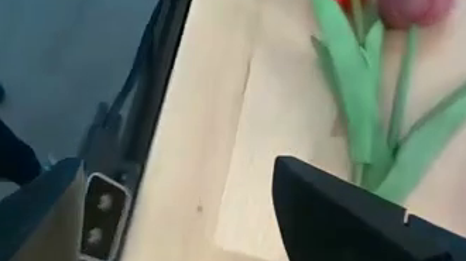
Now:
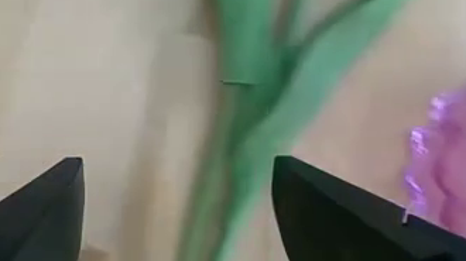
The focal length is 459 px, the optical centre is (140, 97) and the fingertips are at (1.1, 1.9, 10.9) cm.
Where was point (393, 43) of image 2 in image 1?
out of view
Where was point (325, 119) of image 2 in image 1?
[427, 186]
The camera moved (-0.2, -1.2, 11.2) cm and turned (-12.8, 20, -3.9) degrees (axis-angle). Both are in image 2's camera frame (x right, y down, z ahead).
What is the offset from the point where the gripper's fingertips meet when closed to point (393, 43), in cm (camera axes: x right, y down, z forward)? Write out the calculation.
Match in image 1: out of view, so can't triangulate
Depth by eye ≈ 13.3 cm
Right of the camera = (x - centre x) · depth / focal length = (393 - 140) · 13.3 / 459 = 7.3 cm
Down from the camera = (y - centre y) · depth / focal length = (43 - 97) · 13.3 / 459 = -1.6 cm
Offset = (right, down, depth) - fingertips = (7.3, -1.6, 13.3) - (1.1, 1.9, 10.9) = (6.2, -3.5, 2.4) cm
Would closing now pinch that exact spot? no
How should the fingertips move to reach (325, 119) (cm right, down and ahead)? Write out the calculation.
Match in image 1: (427, 186)
Lens distortion: small
Corrected for the turn = (427, 186) rotated by (12.8, -20, 3.9) degrees = (232, 88)
Disparity in x = 232 - 325 = -93 px
Pixels from centre = 232 - 140 = 92 px
Depth = (focal length · move right - pixels from centre · move ahead) / disparity = (459 · (-0.2) - 92 · 11.2) / (-93) = (-91.8 - 1030.4) / (-93) = -1122.2 / (-93) = 12.1 cm
Right of the camera = (x - centre x) · depth / focal length = (325 - 140) · 12.1 / 459 = 4.9 cm
Down from the camera = (y - centre y) · depth / focal length = (119 - 97) · 12.1 / 459 = 0.6 cm
Offset = (right, down, depth) - fingertips = (4.9, 0.6, 12.1) - (1.1, 1.9, 10.9) = (3.8, -1.3, 1.2) cm
Would closing now pinch that exact spot? maybe
